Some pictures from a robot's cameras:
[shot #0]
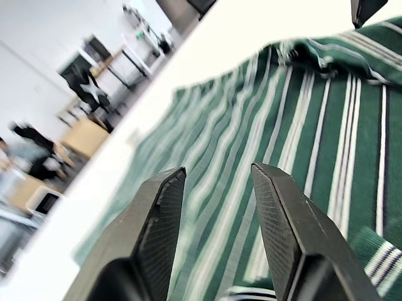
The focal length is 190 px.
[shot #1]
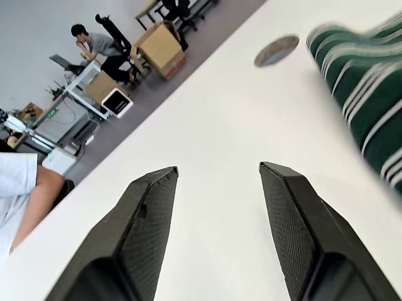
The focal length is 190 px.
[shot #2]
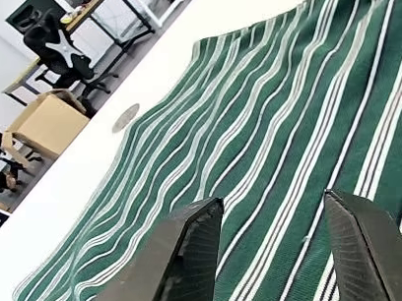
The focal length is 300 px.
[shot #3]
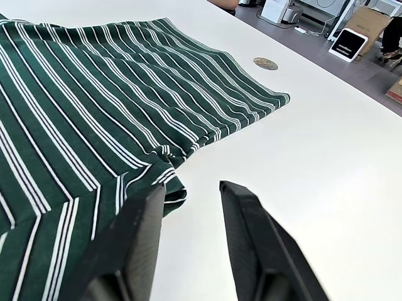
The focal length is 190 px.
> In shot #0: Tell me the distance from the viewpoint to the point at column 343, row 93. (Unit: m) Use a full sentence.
Measured from the camera, the point at column 343, row 93 is 0.166 m away.
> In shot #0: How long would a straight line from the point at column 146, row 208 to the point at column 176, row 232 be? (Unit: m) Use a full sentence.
The 3D distance between the point at column 146, row 208 and the point at column 176, row 232 comes to 0.025 m.
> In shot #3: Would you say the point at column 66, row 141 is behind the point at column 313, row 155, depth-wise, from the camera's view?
no
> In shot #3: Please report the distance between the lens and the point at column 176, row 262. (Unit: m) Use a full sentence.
Seen from the camera, the point at column 176, row 262 lies at a depth of 0.140 m.
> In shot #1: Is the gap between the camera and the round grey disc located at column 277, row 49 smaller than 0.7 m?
yes
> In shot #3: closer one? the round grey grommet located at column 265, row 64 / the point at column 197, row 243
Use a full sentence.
Between the round grey grommet located at column 265, row 64 and the point at column 197, row 243, the lens is nearest to the point at column 197, row 243.
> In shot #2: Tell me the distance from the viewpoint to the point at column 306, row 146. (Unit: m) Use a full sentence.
By my estimate, the point at column 306, row 146 is 0.181 m from the camera.
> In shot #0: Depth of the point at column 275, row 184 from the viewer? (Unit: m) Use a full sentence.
The depth at the point at column 275, row 184 is 0.071 m.
